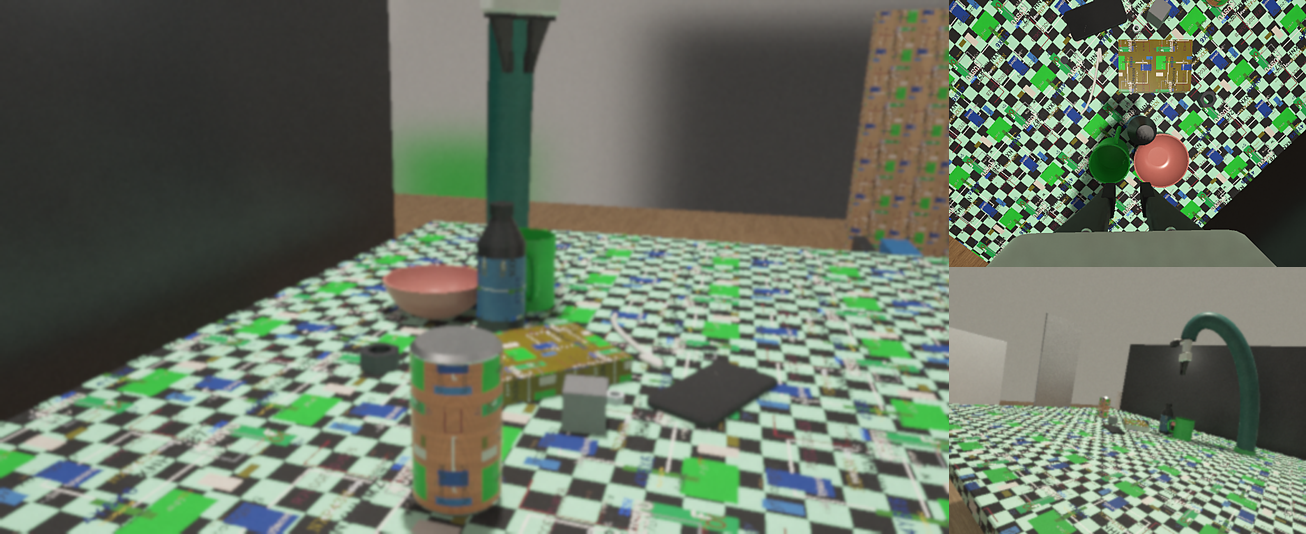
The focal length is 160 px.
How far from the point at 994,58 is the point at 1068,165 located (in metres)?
0.324

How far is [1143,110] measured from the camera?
0.427 meters

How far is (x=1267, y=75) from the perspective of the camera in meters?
0.422

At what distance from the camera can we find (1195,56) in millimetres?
412

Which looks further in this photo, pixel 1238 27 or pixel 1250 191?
pixel 1250 191

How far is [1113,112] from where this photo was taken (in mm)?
426

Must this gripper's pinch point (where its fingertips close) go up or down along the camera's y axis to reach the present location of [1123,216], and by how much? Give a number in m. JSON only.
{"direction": "down", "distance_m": 0.189}

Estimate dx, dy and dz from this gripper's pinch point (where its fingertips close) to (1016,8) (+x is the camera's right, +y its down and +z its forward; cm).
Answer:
(-26.8, -35.0, 25.8)

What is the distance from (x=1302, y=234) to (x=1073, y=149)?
0.582 m

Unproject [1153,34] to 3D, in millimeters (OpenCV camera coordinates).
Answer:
(65, -248, 404)

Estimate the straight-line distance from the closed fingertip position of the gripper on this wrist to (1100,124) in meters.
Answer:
0.314

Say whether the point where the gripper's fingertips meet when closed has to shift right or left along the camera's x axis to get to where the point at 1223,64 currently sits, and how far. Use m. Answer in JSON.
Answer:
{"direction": "right", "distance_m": 0.248}

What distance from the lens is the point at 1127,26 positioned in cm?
40.0

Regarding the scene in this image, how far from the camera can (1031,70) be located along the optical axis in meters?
0.408

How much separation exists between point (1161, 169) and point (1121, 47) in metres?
0.327

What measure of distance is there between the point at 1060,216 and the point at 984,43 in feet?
1.608

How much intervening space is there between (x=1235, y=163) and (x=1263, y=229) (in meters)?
0.190

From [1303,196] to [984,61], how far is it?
88.3 cm

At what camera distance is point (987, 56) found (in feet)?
1.319

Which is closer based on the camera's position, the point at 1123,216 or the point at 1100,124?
the point at 1100,124

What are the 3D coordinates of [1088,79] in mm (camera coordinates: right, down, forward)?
(-101, -138, 414)

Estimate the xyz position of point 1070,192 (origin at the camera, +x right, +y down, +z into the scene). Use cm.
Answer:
(-15.8, 16.4, 45.1)

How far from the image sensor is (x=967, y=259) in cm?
113.1

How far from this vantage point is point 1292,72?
0.422m
